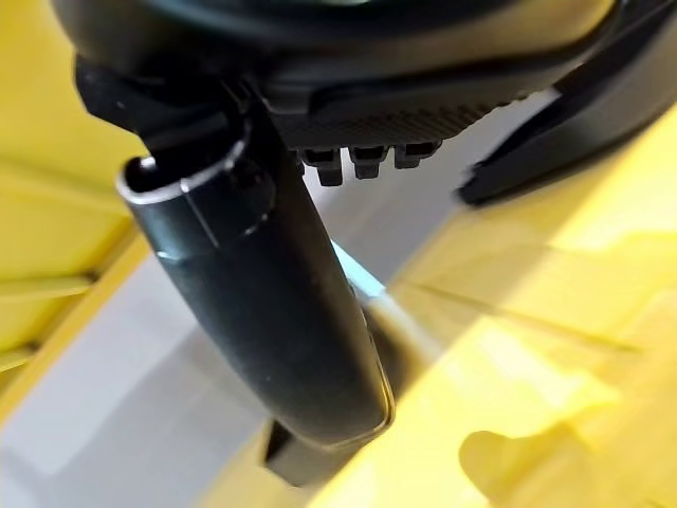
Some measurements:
Which object lies further away from the lens, the surface at x=553, y=439 or the surface at x=646, y=144?
=> surface at x=646, y=144
Please verify whether the lens is less than 8 cm from the surface at x=587, y=266. Reply YES or NO.
=> NO
For my depth test, please say which of the surface at x=107, y=43 and the surface at x=643, y=351 is the farther object.
=> surface at x=643, y=351
How much greater is the camera distance to the surface at x=579, y=470 than to the surface at x=408, y=137? Use cm. Digits only.
=> 4.2
